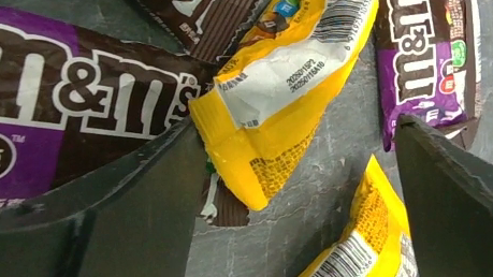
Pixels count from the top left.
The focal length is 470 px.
Input: If the two vertical halves of the frame changed places, would the long purple packet at (x=4, y=98) be found to the right of the centre line?
Output: Yes
Input: Pushing it away from the image centre, which direction does the long purple packet at (x=4, y=98) go: right or left?
Output: Left
